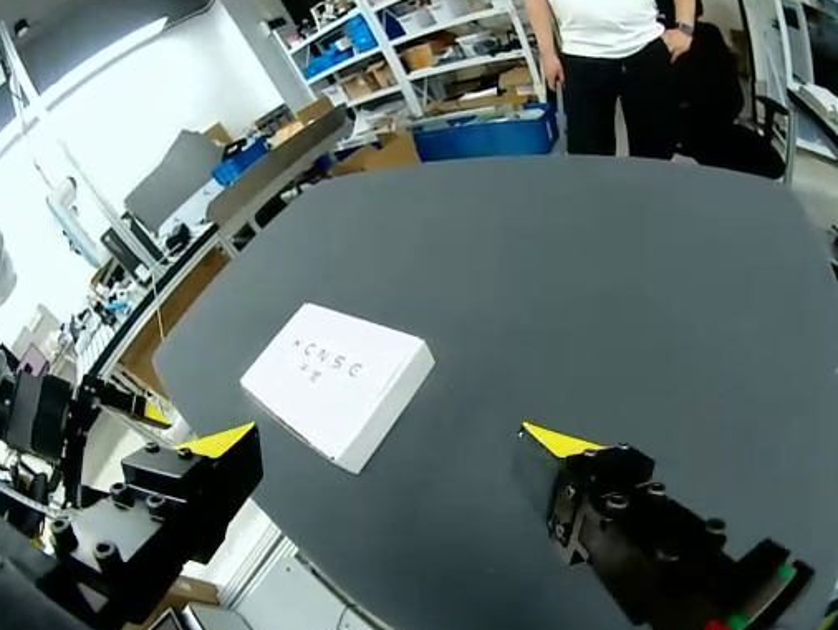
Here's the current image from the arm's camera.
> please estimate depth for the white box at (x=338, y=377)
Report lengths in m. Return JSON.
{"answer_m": 0.333}
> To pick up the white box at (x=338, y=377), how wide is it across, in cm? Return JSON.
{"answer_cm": 13.6}
